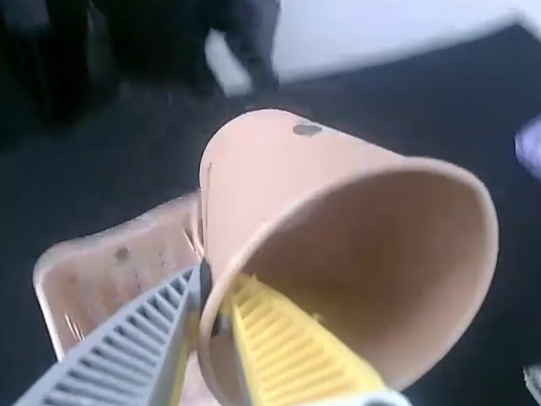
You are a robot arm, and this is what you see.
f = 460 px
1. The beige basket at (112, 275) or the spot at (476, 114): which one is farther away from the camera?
the spot at (476, 114)
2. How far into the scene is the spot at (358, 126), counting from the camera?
19.9 inches
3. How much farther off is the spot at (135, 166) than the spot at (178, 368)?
13.4 inches
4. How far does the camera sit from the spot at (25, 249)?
15.1 inches
